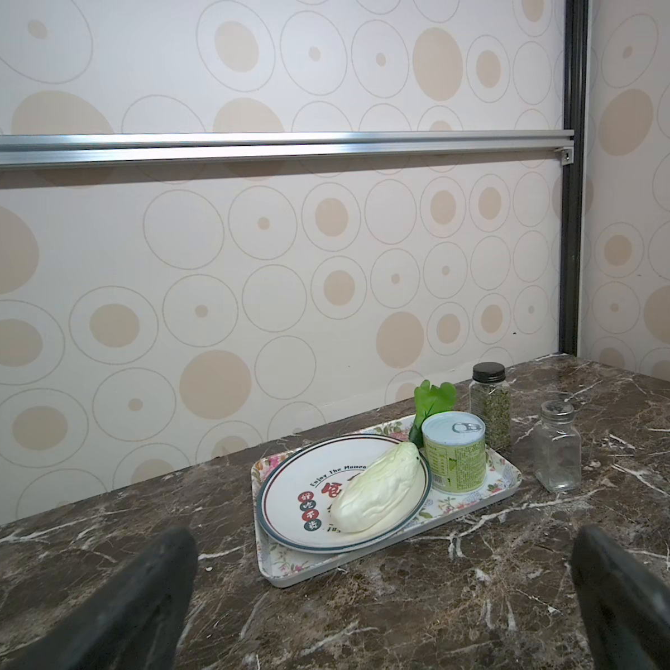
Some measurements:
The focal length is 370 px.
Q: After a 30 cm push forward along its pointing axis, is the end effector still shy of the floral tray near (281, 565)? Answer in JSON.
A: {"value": false}
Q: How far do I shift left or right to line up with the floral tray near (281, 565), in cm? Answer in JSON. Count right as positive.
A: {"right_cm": -9.1}
